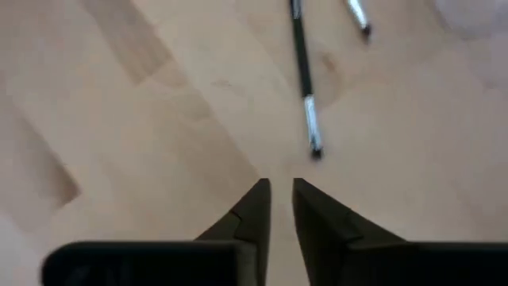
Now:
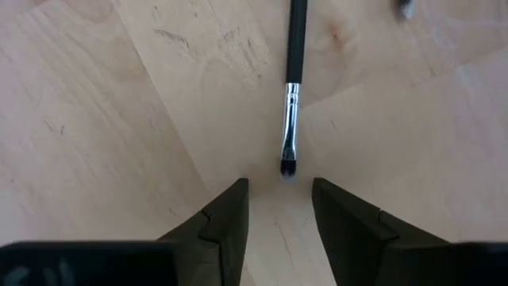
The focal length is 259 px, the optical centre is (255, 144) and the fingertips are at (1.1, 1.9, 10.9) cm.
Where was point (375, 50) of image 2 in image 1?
[357, 65]
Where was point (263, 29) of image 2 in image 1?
[282, 71]
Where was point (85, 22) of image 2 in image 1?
[170, 89]
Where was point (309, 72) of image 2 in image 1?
[317, 89]
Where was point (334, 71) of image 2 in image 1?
[333, 85]
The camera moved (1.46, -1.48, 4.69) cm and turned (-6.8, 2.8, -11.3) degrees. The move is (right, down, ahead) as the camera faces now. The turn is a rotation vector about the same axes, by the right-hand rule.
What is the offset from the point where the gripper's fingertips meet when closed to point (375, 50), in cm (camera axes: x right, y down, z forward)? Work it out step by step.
Match in image 1: (357, 65)
Lens distortion: small
With the camera's turn undone = (357, 65) rotated by (6.8, -2.8, 11.3) degrees = (363, 53)
Shift in x = 363 - 375 = -12 px
Pixels from centre = 363 - 255 = 108 px
Depth = (focal length · move right - pixels from centre · move ahead) / shift = (259 · 1.46 - 108 · 4.69) / (-12) = (378.14 - 506.52) / (-12) = -128.38 / (-12) = 10.7 cm
Right of the camera = (x - centre x) · depth / focal length = (375 - 255) · 10.7 / 259 = 5.0 cm
Down from the camera = (y - centre y) · depth / focal length = (50 - 144) · 10.7 / 259 = -3.9 cm
From the fingertips = (right, down, depth) - fingertips = (5.0, -3.9, 10.7) - (1.1, 1.9, 10.9) = (3.9, -5.8, -0.2) cm
Would the fingertips close on that exact spot? no
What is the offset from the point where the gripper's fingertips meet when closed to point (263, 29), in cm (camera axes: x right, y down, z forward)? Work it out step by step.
Match in image 1: (282, 71)
Lens distortion: small
With the camera's turn undone = (282, 71) rotated by (6.8, -2.8, 11.3) degrees = (287, 43)
Shift in x = 287 - 263 = 24 px
Pixels from centre = 287 - 255 = 32 px
Depth = (focal length · move right - pixels from centre · move ahead) / shift = (259 · 1.46 - 32 · 4.69) / 24 = (378.14 - 150.08) / 24 = 228.06 / 24 = 9.5 cm
Right of the camera = (x - centre x) · depth / focal length = (263 - 255) · 9.5 / 259 = 0.3 cm
Down from the camera = (y - centre y) · depth / focal length = (29 - 144) · 9.5 / 259 = -4.2 cm
From the fingertips = (right, down, depth) - fingertips = (0.3, -4.2, 9.5) - (1.1, 1.9, 10.9) = (-0.8, -6.1, -1.4) cm
Would the fingertips close on that exact spot? no
